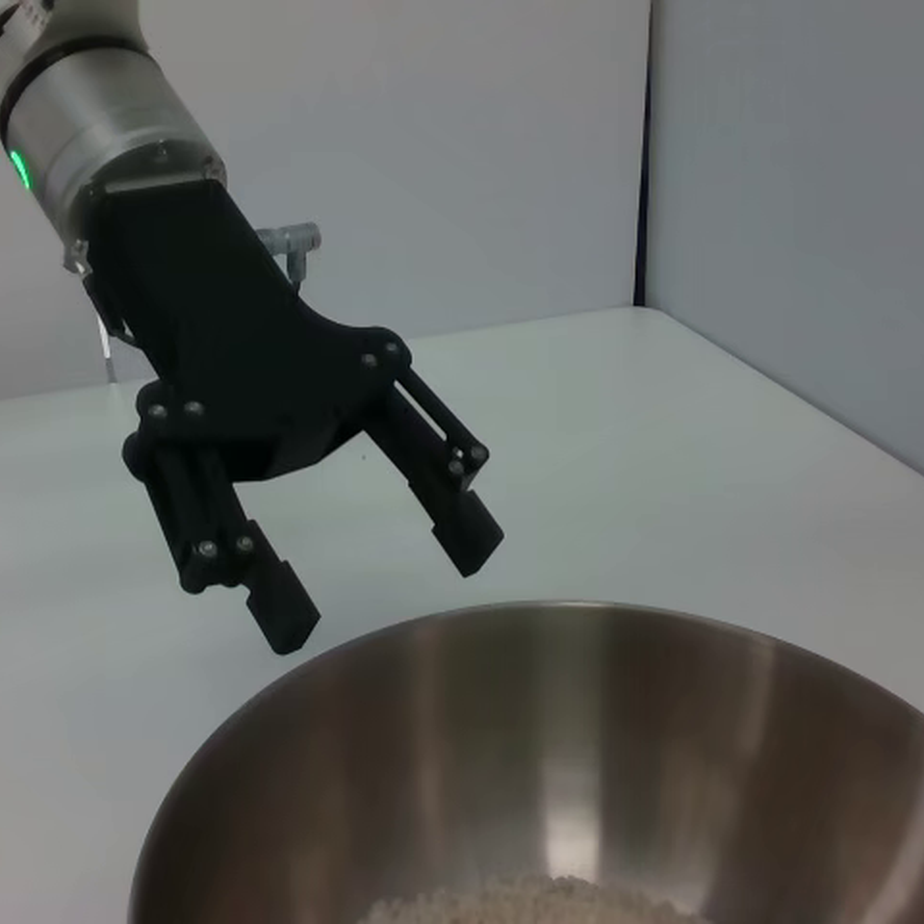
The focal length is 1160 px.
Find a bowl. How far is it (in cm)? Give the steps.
Location: (603, 715)
Endpoints: (548, 603), (548, 874)
Size in pixels = 874 − 603 = 271 px
Physical size ≈ 8.8 cm
Depth = focal length × physical size / size in pixels = 1160 × 8.8 / 271 = 37.7 cm
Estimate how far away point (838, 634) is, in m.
0.511
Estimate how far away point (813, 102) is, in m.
0.666
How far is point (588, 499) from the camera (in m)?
0.632
